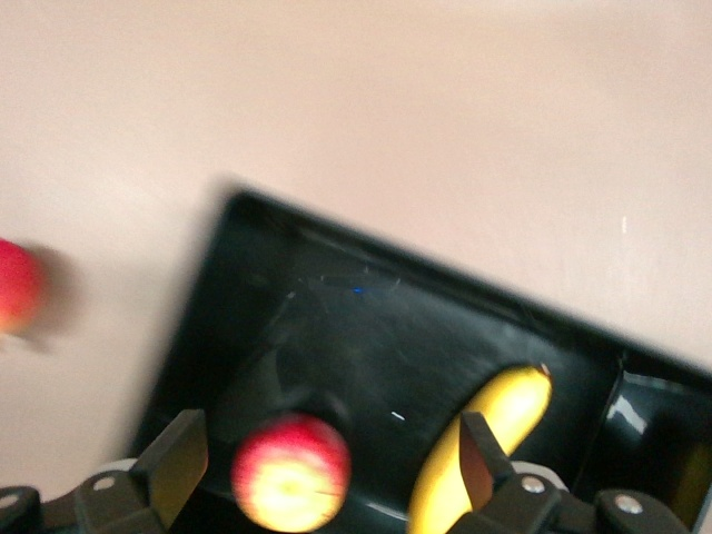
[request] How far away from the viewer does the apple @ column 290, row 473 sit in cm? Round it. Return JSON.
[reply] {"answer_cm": 27}
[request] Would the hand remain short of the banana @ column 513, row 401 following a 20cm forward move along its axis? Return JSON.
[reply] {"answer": false}
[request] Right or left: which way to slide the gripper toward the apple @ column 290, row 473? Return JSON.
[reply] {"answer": "left"}
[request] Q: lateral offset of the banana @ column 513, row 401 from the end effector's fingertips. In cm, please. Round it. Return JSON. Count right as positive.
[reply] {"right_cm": 12}
